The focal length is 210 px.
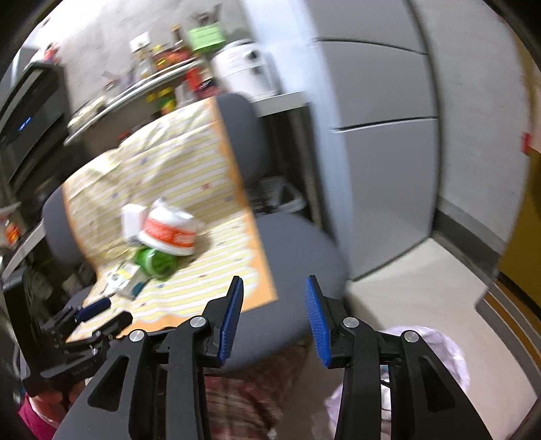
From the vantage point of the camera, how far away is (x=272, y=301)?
0.292 metres

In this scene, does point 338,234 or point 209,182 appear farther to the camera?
point 338,234

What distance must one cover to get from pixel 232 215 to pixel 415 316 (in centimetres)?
73.4

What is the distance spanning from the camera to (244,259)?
15.88 inches

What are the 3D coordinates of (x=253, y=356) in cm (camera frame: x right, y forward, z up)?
(-2.6, 24.1, -16.6)

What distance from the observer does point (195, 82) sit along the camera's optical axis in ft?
1.938

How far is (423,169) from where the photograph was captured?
639 mm

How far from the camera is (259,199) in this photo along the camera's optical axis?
1.893 feet

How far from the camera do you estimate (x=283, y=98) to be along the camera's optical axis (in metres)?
0.543

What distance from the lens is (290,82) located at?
0.629m

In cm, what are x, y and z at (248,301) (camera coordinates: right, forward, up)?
(-3.7, 30.3, -10.7)

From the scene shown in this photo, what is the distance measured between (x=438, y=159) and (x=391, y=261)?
543mm

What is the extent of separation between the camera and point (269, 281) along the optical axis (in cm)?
32.9

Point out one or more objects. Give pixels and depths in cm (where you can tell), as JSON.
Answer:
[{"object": "can", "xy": [157, 262], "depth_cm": 39.1}, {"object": "pale pink bag", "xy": [451, 355]}, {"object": "bowl", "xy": [169, 232], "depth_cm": 40.3}]

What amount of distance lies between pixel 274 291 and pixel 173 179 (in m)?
0.390

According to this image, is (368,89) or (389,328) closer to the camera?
(368,89)

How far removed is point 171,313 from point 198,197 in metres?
0.312
